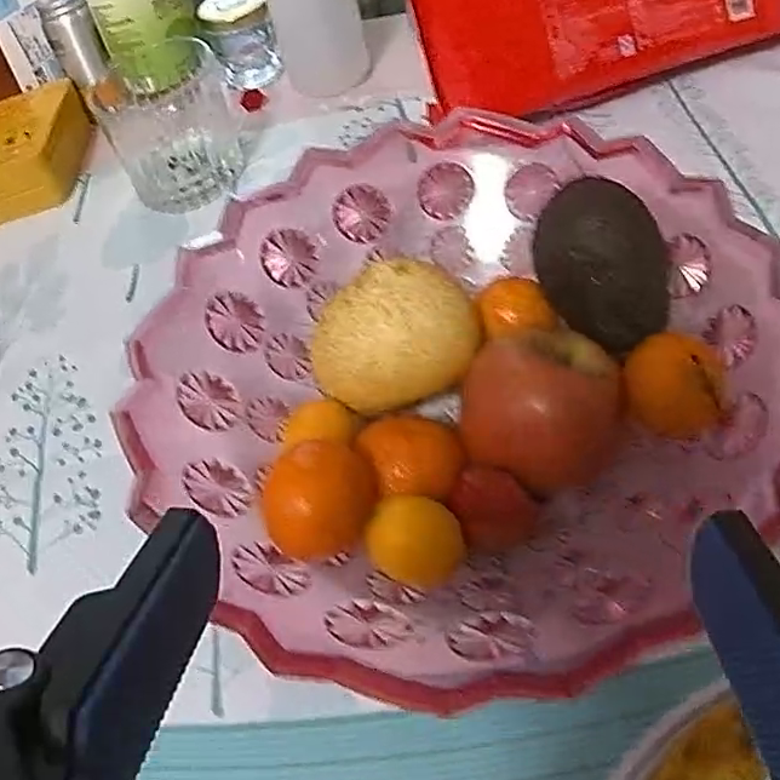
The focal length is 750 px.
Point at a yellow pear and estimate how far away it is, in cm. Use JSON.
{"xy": [394, 333], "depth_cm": 29.0}
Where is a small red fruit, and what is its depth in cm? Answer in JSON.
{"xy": [493, 506], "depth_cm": 27.0}
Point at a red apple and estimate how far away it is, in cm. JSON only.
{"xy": [542, 409], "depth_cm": 27.3}
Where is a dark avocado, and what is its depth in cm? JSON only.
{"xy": [602, 264], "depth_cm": 29.4}
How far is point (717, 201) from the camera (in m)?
0.309
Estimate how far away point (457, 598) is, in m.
0.259
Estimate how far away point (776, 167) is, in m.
0.417
